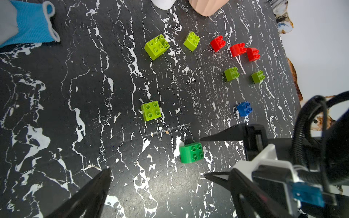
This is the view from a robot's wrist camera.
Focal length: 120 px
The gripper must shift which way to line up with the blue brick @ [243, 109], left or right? Right
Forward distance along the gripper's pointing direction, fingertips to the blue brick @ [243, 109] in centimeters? Roughly 24.8 centimeters
